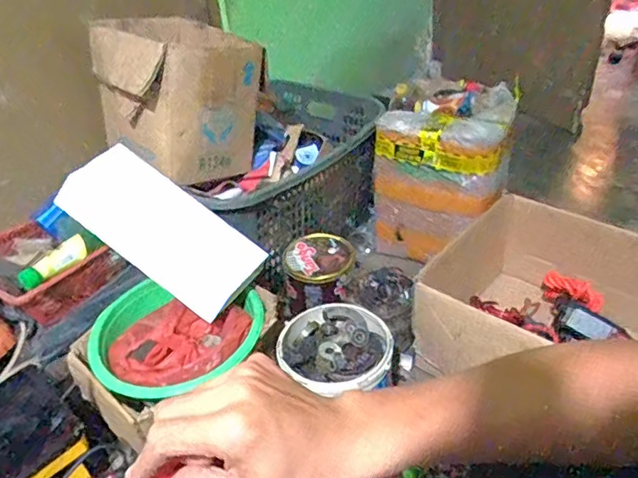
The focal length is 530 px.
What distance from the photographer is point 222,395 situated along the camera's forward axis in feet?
0.95

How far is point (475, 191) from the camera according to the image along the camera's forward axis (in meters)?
1.09

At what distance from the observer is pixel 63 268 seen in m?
0.84

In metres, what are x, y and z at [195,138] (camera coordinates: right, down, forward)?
(-0.225, -0.183, 0.961)

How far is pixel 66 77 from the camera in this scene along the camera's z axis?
3.299ft

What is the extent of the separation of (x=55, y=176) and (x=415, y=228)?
77.0 cm

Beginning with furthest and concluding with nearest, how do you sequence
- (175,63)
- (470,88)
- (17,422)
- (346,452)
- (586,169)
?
(586,169) > (470,88) > (175,63) > (17,422) > (346,452)

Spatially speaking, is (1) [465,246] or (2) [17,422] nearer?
(2) [17,422]

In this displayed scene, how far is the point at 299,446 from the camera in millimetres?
291

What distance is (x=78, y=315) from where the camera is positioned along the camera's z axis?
2.907 feet

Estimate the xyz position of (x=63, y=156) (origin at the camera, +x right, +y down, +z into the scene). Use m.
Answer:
(-0.515, -0.167, 1.063)

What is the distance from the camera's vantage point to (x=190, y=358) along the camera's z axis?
82.0cm

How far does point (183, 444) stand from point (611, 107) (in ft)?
6.34

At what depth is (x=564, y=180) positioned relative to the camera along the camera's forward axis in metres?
1.39

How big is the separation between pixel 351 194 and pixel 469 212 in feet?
0.87

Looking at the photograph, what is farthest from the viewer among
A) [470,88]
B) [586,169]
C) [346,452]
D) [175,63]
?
[586,169]

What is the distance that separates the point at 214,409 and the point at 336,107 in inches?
42.94

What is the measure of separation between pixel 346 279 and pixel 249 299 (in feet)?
0.68

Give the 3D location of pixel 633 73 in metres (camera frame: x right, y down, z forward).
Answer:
(1.004, -0.530, 1.692)

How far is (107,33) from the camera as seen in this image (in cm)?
95.1

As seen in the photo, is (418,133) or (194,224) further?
(418,133)

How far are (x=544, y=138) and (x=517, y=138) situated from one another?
25.75 inches

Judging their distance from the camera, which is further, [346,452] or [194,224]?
[194,224]
